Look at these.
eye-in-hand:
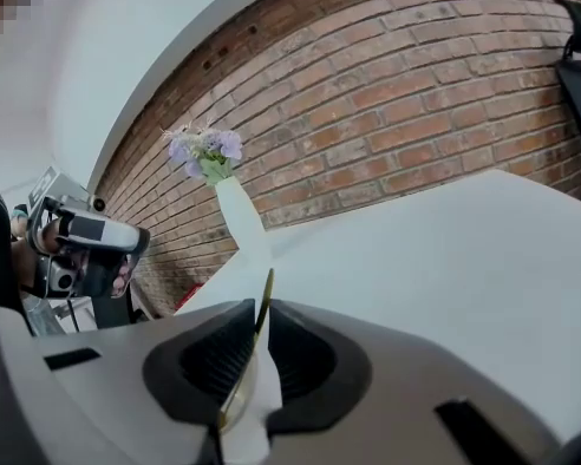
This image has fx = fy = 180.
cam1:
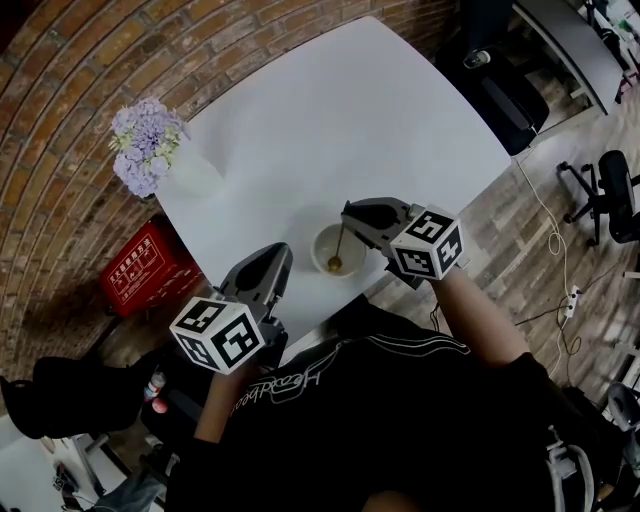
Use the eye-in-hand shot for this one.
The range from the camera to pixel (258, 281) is 14.7 inches.
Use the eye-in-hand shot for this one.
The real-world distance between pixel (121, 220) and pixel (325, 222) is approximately 58.0 inches.
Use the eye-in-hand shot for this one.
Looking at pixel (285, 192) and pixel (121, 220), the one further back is pixel (121, 220).
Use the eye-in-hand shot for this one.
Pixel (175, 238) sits 33.4 inches from the camera.
